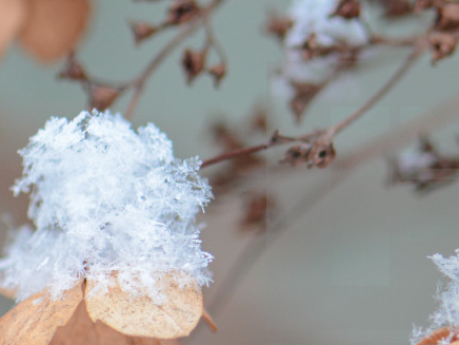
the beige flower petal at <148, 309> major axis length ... 0.014 meters
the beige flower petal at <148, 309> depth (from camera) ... 0.133 meters
